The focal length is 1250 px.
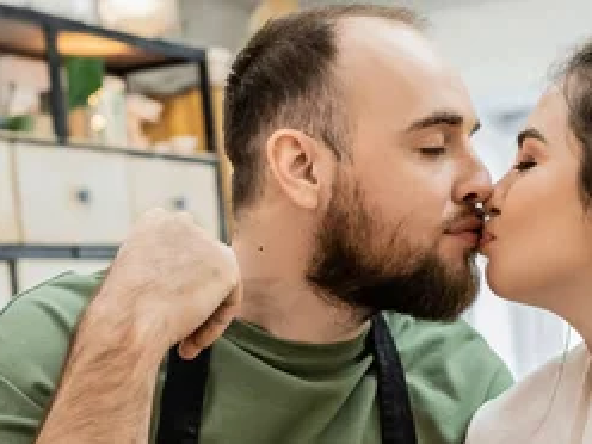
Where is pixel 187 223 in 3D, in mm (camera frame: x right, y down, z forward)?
(-115, 1, 1352)

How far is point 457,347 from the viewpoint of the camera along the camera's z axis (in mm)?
1821

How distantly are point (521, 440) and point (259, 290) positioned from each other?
1.30 ft

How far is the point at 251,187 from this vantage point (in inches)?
68.1

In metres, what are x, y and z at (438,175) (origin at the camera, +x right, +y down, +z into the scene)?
(0.18, -0.06, 1.61)

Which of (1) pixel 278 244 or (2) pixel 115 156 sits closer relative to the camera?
(1) pixel 278 244

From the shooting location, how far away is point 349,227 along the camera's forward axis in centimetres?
163

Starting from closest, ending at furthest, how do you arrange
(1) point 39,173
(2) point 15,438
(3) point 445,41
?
(2) point 15,438 → (1) point 39,173 → (3) point 445,41

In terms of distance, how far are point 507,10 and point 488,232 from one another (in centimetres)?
331

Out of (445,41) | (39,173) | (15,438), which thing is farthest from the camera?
(445,41)

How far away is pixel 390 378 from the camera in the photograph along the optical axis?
1.69 metres

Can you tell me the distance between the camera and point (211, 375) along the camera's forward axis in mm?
1602

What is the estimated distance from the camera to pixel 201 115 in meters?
4.23

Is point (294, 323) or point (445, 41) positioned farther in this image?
point (445, 41)

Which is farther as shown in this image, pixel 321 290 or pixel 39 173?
pixel 39 173

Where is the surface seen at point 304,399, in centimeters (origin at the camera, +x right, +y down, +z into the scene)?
(1, 23, 160)

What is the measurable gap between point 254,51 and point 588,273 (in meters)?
0.62

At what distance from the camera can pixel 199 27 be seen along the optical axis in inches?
190

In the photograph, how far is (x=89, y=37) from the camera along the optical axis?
12.2 feet

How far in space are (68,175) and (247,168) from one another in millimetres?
1730

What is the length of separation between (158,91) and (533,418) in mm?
3092

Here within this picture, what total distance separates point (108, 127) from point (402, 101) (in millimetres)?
2196

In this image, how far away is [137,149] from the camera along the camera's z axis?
12.1ft
